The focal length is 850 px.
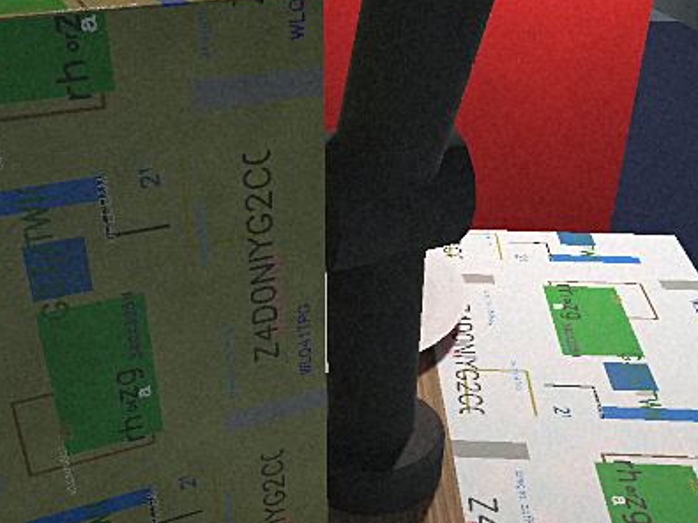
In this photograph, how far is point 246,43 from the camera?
0.296 m

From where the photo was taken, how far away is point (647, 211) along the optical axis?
2.639 m

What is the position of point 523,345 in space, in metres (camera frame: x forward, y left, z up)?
(0.654, -0.136, -0.065)

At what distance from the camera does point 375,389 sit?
1.530 ft

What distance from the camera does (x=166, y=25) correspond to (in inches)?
11.10

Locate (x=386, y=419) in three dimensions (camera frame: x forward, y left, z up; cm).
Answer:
(47.8, -2.1, -9.0)

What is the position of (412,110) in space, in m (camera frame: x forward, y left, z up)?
(0.369, -0.027, 0.064)

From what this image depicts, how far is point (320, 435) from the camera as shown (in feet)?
1.284

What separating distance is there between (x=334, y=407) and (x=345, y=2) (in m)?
0.628

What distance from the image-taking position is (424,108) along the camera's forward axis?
0.368 metres

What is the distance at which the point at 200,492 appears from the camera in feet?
1.233

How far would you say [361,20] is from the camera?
0.363 m

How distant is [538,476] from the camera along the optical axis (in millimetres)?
524
